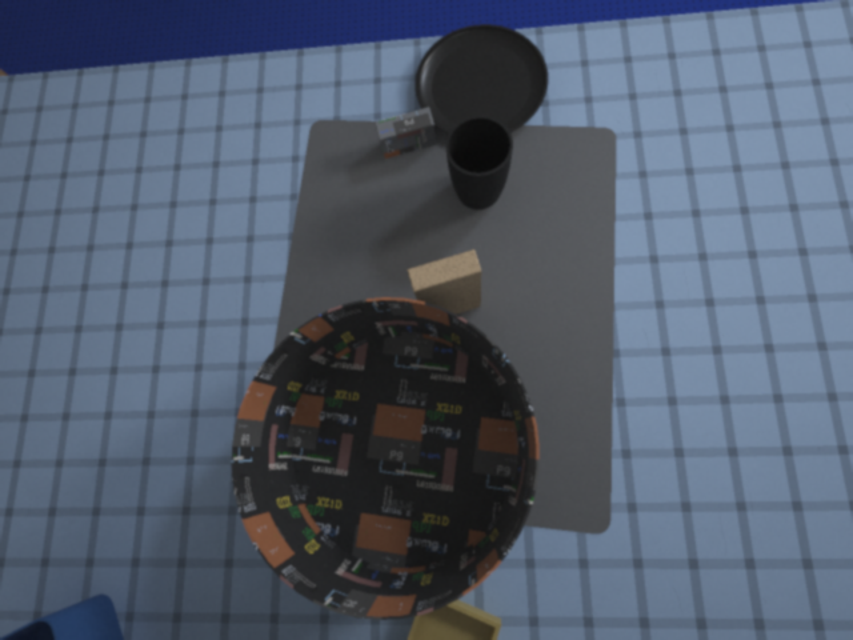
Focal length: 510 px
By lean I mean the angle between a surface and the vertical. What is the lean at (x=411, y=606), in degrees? 2
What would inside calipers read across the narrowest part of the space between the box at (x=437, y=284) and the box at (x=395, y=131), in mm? 165
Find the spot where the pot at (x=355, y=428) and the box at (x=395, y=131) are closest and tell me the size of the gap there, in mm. 189
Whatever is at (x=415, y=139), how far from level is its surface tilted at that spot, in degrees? 90
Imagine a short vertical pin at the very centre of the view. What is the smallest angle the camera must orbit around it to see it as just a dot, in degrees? 15
